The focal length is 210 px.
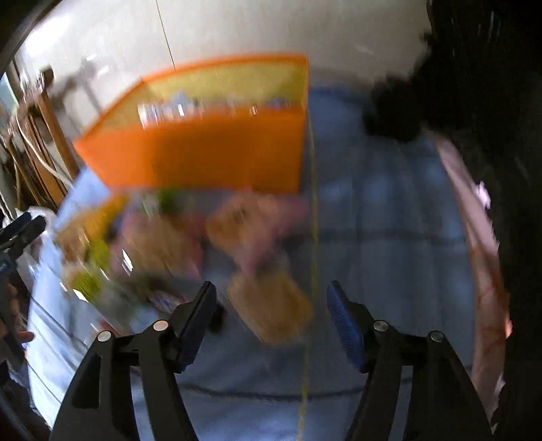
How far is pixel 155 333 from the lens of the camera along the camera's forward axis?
0.066m

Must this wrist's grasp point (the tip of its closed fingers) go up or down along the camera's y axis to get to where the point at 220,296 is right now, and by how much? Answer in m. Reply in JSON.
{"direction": "down", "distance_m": 0.028}

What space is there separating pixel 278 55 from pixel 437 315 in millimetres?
420

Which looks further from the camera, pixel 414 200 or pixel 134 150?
pixel 414 200

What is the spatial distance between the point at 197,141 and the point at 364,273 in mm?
212

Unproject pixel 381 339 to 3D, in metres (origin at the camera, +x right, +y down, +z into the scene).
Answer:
(0.042, 0.041, 0.064)

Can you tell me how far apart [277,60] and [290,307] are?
34.9cm

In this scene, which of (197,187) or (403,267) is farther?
(197,187)

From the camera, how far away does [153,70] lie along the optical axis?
0.948ft

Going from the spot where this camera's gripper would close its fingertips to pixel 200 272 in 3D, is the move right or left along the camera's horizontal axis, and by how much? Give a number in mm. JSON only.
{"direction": "left", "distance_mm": 69}

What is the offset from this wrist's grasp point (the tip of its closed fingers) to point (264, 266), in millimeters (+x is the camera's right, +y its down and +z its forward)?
(-8, -8, 36)

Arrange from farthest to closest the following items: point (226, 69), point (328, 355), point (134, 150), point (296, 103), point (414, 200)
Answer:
point (296, 103) → point (226, 69) → point (414, 200) → point (134, 150) → point (328, 355)

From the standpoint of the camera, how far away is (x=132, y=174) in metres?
0.231

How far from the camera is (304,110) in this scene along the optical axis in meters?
0.148

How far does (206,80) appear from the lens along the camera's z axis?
0.295 meters

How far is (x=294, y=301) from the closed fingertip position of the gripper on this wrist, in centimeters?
3.5

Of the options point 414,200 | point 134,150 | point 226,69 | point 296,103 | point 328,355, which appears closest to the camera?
point 328,355

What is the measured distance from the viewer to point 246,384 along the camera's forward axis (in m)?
0.156

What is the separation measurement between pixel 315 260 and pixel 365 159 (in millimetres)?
176

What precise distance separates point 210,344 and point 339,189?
0.742ft

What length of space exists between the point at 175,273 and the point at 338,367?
0.179m

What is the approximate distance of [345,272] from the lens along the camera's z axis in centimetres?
20.0

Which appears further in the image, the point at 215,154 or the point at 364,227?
the point at 364,227

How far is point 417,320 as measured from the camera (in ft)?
0.549

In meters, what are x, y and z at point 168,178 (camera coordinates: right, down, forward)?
(-0.131, -0.066, 0.237)

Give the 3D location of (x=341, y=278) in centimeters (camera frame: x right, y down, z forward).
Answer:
(7.0, 4.8, 19.8)

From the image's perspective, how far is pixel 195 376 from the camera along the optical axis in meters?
0.159
